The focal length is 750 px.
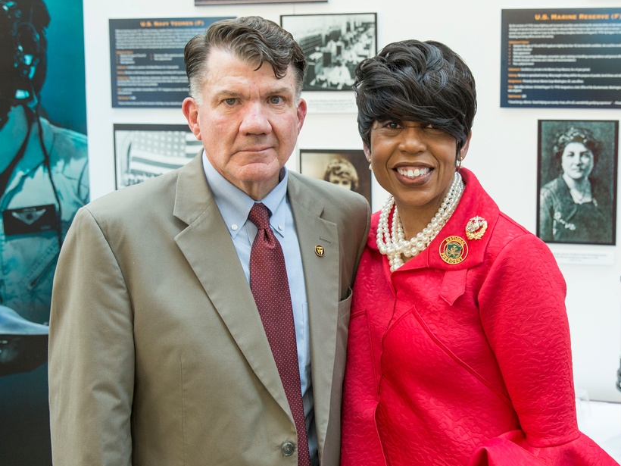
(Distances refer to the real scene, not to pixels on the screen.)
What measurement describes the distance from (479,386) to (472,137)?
2025 millimetres

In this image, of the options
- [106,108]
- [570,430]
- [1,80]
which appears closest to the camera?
[570,430]

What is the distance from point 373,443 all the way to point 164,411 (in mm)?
586

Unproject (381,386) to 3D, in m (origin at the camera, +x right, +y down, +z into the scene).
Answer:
(0.20, 0.44, 2.11)

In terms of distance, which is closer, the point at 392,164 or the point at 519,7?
the point at 392,164

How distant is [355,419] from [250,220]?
0.64 m

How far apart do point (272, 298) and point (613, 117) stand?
231 centimetres

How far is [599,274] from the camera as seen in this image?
3.68 m

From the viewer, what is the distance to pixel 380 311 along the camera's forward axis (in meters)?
2.12

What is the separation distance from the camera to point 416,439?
2.00 metres

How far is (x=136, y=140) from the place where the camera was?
13.7ft

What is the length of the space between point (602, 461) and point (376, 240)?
2.91ft

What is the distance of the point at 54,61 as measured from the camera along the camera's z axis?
3601 millimetres

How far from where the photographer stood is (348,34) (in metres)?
3.84

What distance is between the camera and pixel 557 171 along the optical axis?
3.69 m

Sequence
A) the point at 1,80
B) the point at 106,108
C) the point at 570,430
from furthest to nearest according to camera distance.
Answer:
1. the point at 106,108
2. the point at 1,80
3. the point at 570,430

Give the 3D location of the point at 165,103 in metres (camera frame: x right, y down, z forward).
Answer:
(-0.80, -0.71, 4.14)

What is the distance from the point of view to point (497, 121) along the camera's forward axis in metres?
3.72

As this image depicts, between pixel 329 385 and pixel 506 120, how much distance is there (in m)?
2.11

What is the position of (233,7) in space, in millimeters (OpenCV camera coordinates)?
(-406, -1189, 3969)

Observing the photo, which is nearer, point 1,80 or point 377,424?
point 377,424

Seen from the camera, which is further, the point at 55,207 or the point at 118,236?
the point at 55,207

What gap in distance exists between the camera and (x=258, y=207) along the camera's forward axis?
213 centimetres
